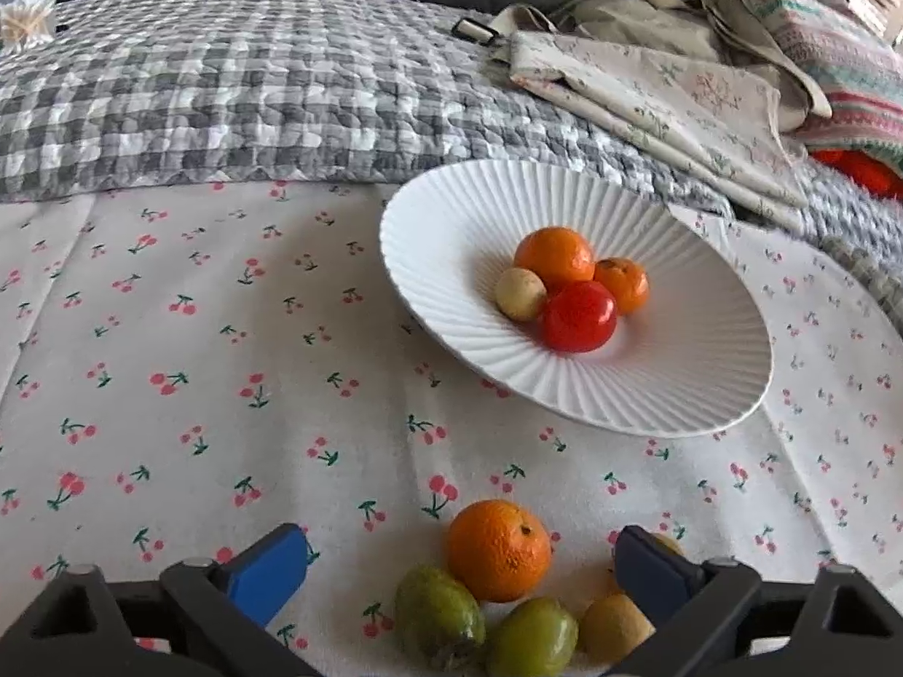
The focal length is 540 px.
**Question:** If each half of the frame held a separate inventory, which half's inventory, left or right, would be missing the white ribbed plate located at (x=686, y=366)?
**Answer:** left

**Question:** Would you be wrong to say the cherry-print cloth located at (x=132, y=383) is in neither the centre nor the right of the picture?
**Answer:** no

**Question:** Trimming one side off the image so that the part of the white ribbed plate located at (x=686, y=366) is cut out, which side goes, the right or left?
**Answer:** right

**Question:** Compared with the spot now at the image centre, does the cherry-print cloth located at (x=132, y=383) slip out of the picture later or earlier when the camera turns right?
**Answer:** earlier

